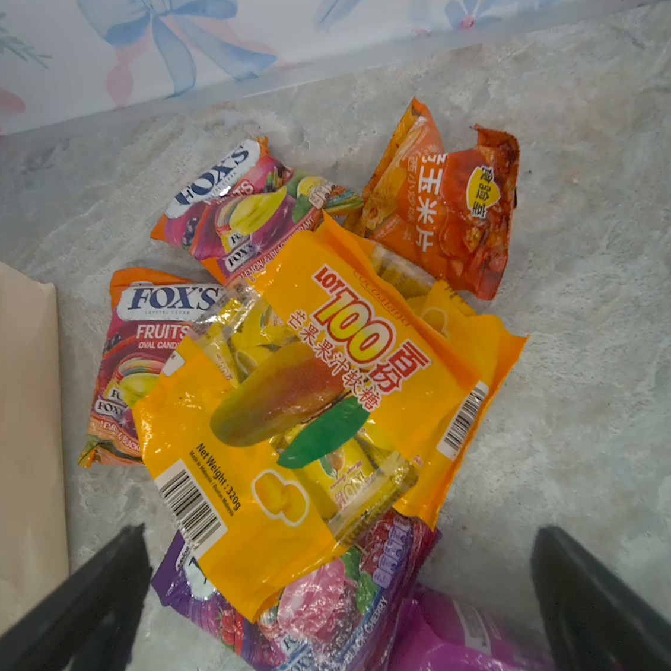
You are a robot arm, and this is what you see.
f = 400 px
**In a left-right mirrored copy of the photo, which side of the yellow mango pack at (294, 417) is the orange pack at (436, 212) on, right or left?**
Left.

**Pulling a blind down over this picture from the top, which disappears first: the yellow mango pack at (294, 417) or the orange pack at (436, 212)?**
The orange pack.

